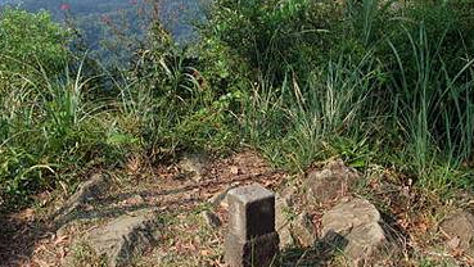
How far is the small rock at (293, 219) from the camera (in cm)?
279.1
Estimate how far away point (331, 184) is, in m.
3.00
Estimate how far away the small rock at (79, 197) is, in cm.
305.6
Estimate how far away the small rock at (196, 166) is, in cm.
344.5
